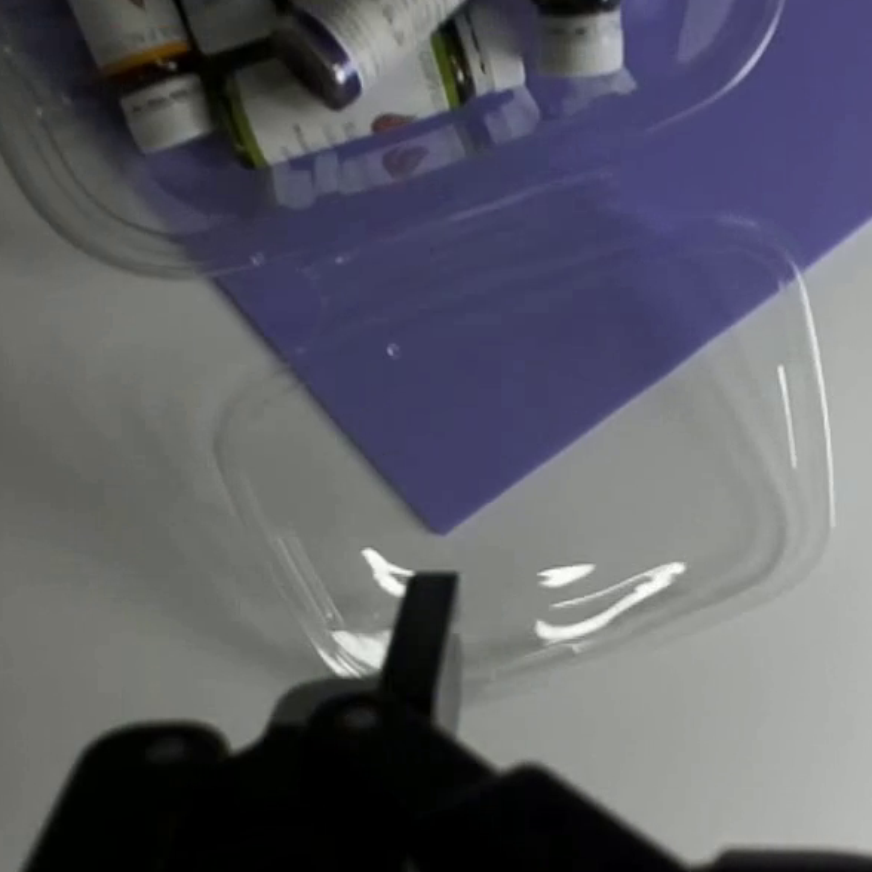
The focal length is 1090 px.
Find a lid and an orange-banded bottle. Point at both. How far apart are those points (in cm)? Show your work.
Lid: at (169, 110), depth ≈ 27.2 cm
Orange-banded bottle: at (123, 6), depth ≈ 26.2 cm
Difference in the image plane ≈ 2.2 cm
Depth difference = 27.2 - 26.2 = 1.0 cm
Straight-line distance = sqrt(difference in the image plane^2 + depth difference^2) = sqrt(2.2^2 + 1.0^2) = 2.4 cm
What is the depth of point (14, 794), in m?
0.363
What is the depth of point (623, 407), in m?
0.342
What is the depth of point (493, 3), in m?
0.273
